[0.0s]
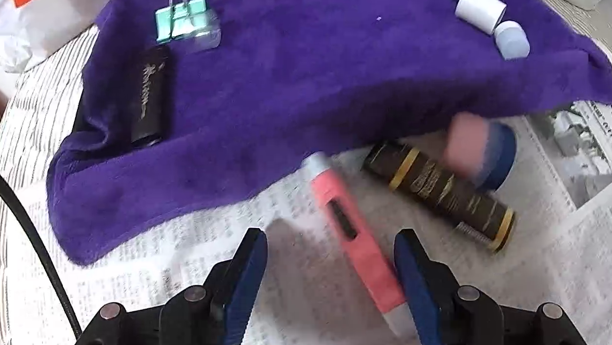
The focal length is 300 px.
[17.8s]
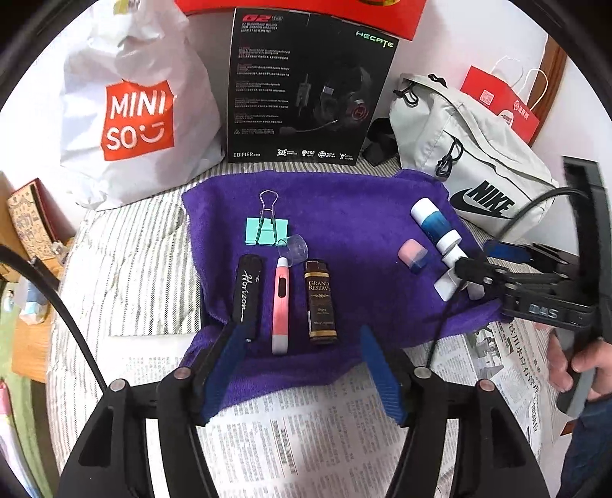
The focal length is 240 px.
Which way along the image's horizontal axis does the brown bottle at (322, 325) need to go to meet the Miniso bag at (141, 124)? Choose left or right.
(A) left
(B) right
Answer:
A
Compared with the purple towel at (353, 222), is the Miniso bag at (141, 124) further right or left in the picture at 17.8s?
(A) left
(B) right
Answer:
A
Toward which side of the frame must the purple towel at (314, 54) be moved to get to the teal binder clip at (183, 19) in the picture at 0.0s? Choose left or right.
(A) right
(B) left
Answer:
B
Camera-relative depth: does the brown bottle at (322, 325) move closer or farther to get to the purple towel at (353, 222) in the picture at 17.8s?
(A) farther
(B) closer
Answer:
A
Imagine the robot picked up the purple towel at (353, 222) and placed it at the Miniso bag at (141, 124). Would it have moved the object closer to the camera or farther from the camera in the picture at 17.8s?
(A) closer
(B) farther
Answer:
A
